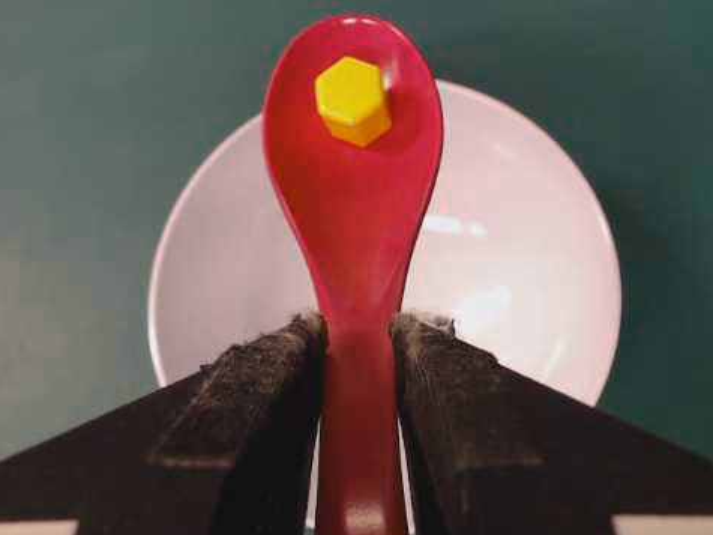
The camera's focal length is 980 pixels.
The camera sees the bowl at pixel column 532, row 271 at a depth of 357 millimetres.
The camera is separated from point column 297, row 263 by 372 millimetres.
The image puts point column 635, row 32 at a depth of 407 millimetres.
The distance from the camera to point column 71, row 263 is 410 millimetres.
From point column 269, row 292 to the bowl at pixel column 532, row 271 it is 98 millimetres.
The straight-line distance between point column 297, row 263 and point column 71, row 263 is 104 millimetres.
